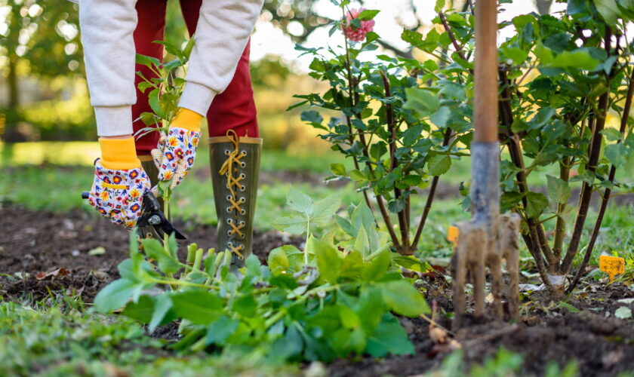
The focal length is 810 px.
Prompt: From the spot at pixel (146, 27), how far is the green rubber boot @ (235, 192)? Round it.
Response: Around 44cm.

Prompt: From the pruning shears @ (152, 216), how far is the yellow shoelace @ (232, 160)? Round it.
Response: Around 29cm.

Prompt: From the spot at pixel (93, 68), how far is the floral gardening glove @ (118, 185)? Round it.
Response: Around 24cm.

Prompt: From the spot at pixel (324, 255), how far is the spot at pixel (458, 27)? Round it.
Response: Around 58cm.

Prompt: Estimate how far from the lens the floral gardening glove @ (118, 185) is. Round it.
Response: Around 166cm.

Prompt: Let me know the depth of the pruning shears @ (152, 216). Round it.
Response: Around 169cm.

